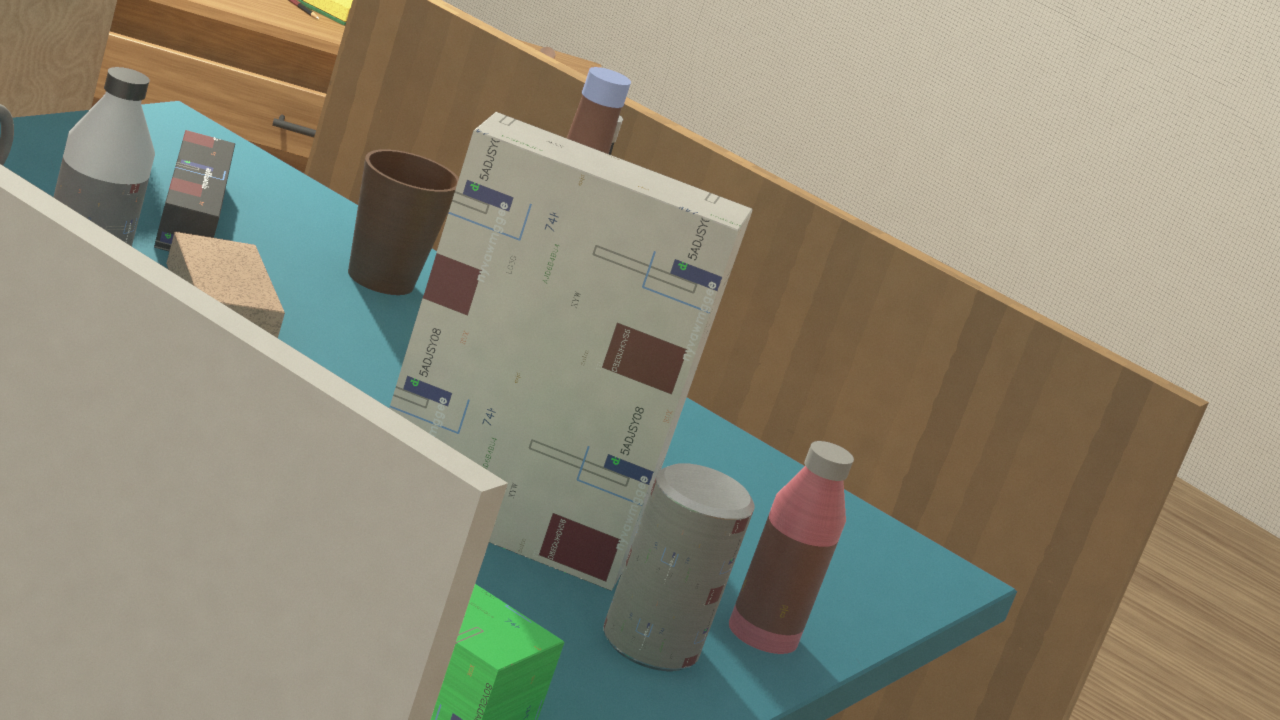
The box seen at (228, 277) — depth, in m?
1.91m.
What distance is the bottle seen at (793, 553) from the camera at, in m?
1.66m.
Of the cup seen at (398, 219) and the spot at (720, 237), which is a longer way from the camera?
The cup seen at (398, 219).
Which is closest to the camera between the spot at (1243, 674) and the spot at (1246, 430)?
The spot at (1243, 674).
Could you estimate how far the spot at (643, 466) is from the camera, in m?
1.67m.
